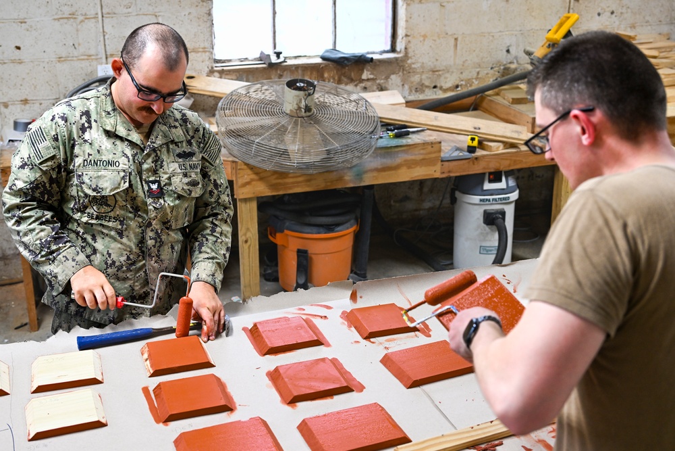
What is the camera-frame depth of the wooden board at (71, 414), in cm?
166.2
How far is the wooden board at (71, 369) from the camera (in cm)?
183.9
